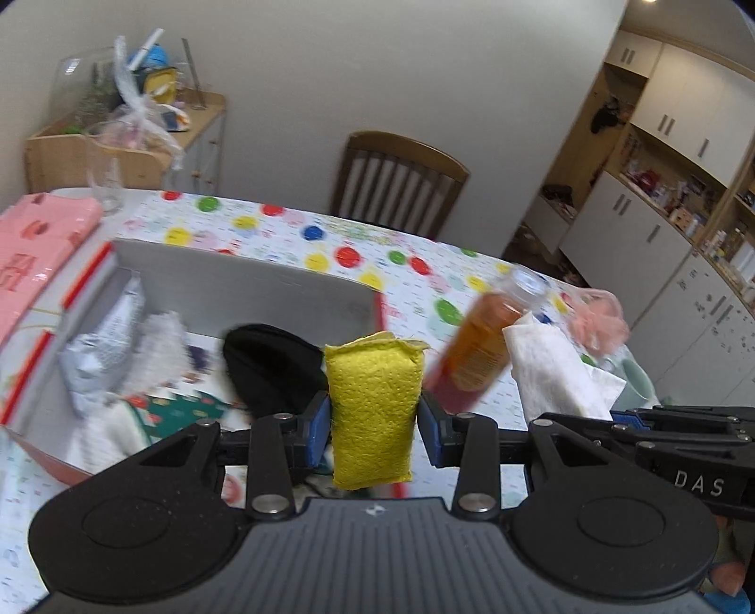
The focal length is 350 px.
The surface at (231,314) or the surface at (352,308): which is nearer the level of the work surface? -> the surface at (231,314)
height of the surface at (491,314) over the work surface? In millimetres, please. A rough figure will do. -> 141 millimeters
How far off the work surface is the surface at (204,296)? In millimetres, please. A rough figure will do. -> 53 millimeters
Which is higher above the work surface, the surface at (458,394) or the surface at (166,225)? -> the surface at (458,394)
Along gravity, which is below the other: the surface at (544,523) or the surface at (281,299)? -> the surface at (281,299)
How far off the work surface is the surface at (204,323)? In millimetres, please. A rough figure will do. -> 18 millimeters
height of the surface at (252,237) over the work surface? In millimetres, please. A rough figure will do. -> 0 millimeters
